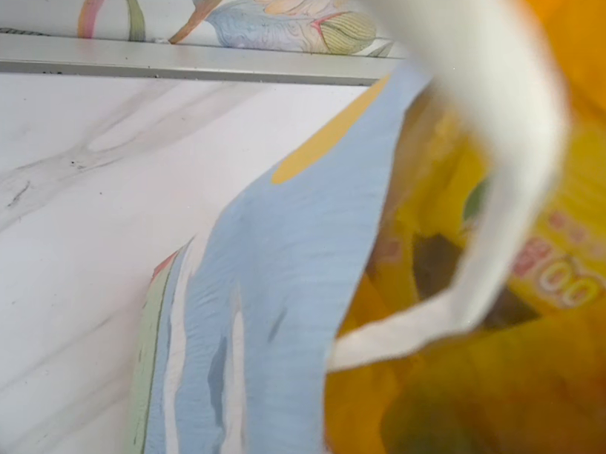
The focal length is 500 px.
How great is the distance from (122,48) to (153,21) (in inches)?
1.23

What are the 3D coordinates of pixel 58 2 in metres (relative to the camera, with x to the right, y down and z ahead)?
(-0.174, -0.146, 0.358)

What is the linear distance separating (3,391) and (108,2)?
0.263 metres

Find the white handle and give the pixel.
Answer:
(501, 112)

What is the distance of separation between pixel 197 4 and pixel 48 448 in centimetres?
31.5

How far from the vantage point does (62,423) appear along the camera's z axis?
27.0 centimetres

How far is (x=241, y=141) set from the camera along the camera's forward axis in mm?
394

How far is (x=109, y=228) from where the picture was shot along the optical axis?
0.323m

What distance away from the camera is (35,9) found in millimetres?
356

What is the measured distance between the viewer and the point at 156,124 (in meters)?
0.366

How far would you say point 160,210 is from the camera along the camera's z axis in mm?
344

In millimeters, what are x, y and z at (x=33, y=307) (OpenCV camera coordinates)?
(-164, 46, 285)

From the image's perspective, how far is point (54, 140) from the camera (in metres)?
0.328

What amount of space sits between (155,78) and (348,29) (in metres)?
0.188

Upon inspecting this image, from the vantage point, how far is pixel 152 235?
0.335 m

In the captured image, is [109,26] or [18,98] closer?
[18,98]

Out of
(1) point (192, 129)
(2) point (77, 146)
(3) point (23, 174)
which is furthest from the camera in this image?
(1) point (192, 129)
